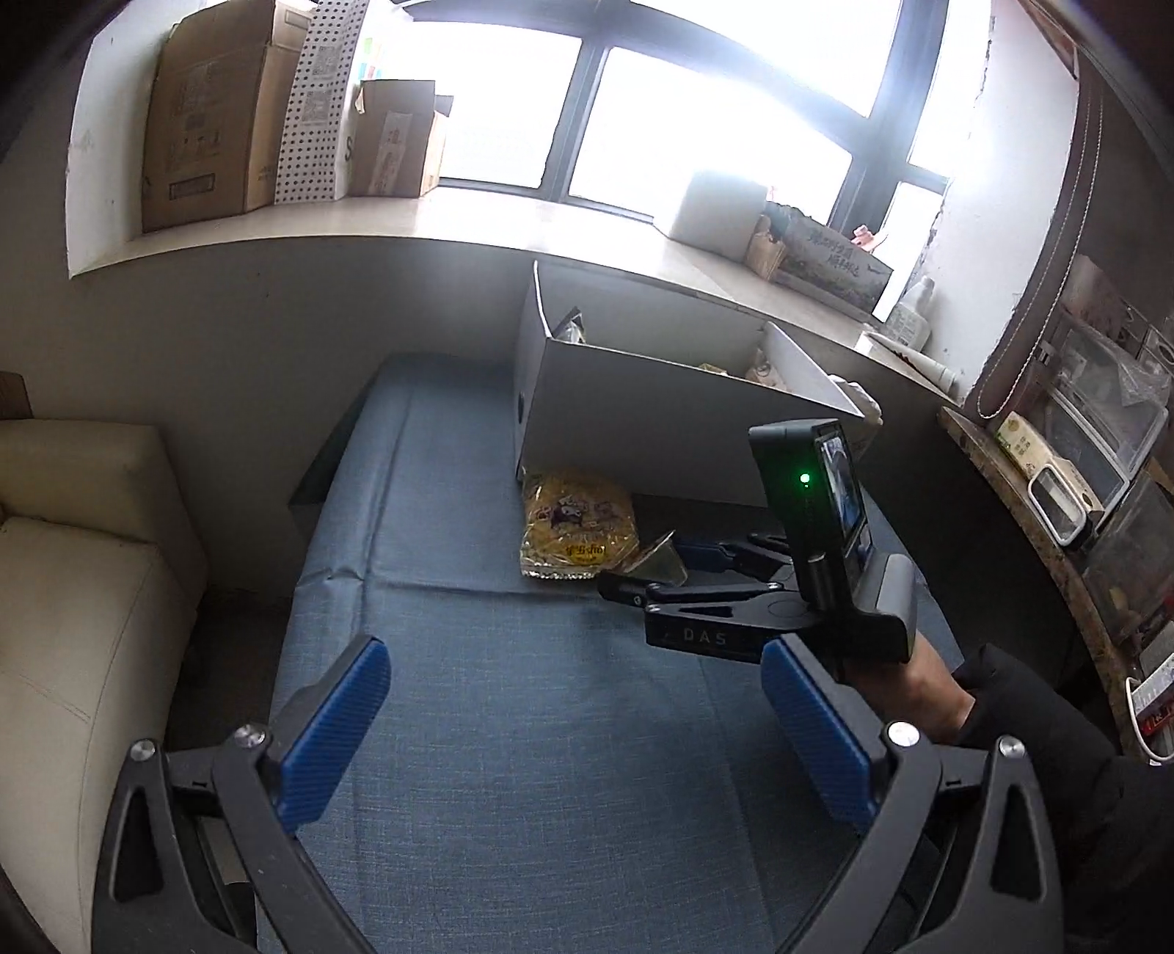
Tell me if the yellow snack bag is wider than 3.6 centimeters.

yep

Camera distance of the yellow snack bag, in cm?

30.3 centimeters

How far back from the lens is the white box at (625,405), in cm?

30.5 centimeters

